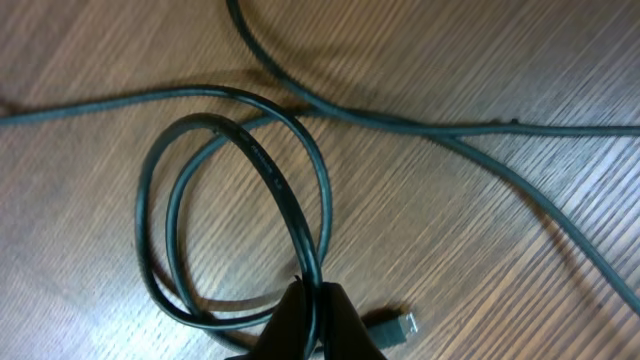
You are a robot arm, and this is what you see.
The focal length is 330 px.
Camera-to-small plug at x=397, y=325 range?
about 0.171 metres
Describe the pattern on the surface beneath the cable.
It has a brown wood-grain pattern with fine diagonal streaks.
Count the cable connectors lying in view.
There is one connector in view.
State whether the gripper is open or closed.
The gripper looks closed, with its dark fingertips together on the cable.
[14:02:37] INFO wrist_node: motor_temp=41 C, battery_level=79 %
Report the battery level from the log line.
79 %
how far away is the spot at pixel x=405, y=41 from the camera in this shot
about 0.161 metres
